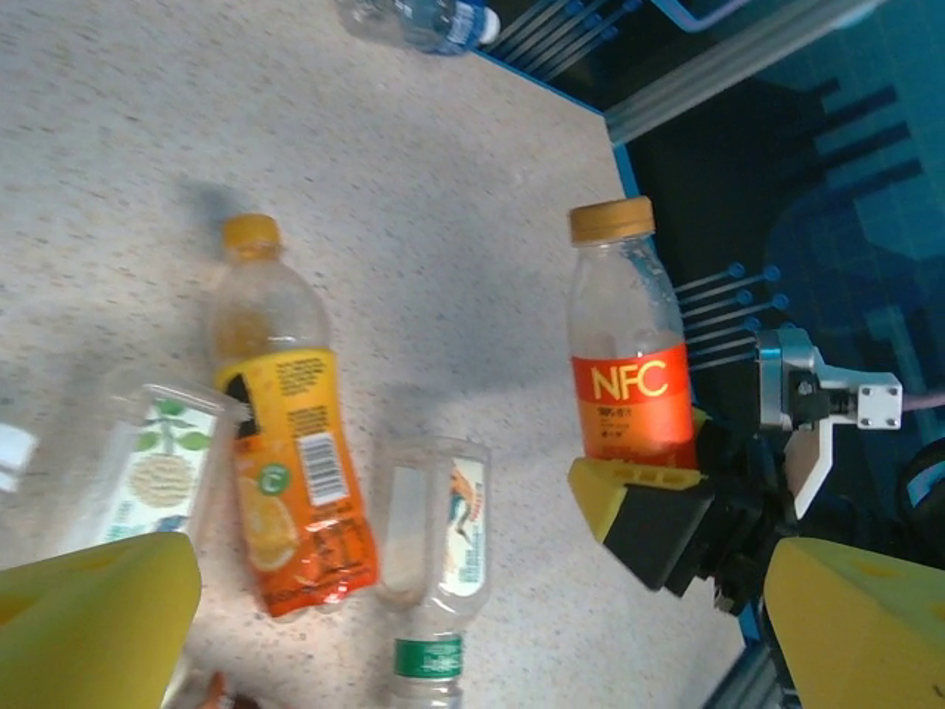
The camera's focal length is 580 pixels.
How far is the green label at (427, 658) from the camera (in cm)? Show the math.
Physical size ~ 3.7 cm
Opposite edges: (394, 658), (461, 658)
Apparent size = 461 - 394 = 67 px
Depth = focal length * physical size / apparent size = 580 * 3.7 / 67 = 32.0 cm
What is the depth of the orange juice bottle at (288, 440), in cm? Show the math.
Physical size ~ 20.0 cm
Opposite edges: (243, 216), (321, 603)
Apparent size = sqrt((321 - 243)**2 + (603 - 216)**2) = 395 px
Depth = focal length * physical size / apparent size = 580 * 20.0 / 395 = 29.4 cm
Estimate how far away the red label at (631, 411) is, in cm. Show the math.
Physical size ~ 5.4 cm
Opposite edges: (580, 418), (690, 405)
Apparent size = sqrt((690 - 580)**2 + (418 - 405)**2) = 111 px
Depth = focal length * physical size / apparent size = 580 * 5.4 / 111 = 28.2 cm
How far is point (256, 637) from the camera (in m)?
0.29
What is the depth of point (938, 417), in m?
0.61
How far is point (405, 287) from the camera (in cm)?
43.4
